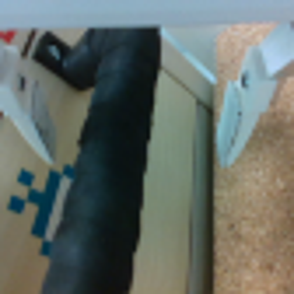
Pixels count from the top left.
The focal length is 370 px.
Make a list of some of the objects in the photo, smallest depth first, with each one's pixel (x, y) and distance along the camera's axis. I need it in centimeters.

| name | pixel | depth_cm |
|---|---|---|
| black padded tube | [103, 208] | 13.5 |
| light wooden cabinet | [162, 253] | 26.5 |

